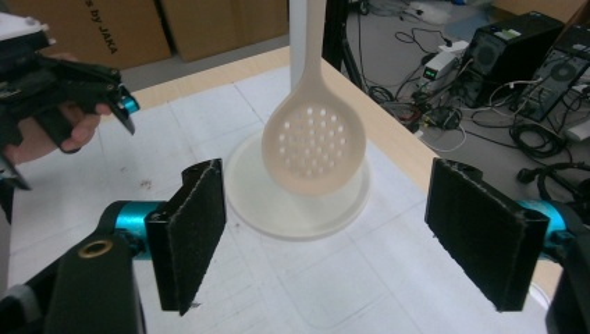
- Tell me whether the surface at 265,178 is closer to the camera than the surface at 157,38. Yes or no?
- yes
- The surface at 429,50 and the surface at 298,311: which of them is farther from the lens?
- the surface at 429,50
- Of the two, the surface at 240,70 and the surface at 312,219, which one is farther back?
- the surface at 240,70
- Where along the depth axis is the surface at 195,141, counting from the camera?
- 48.7cm
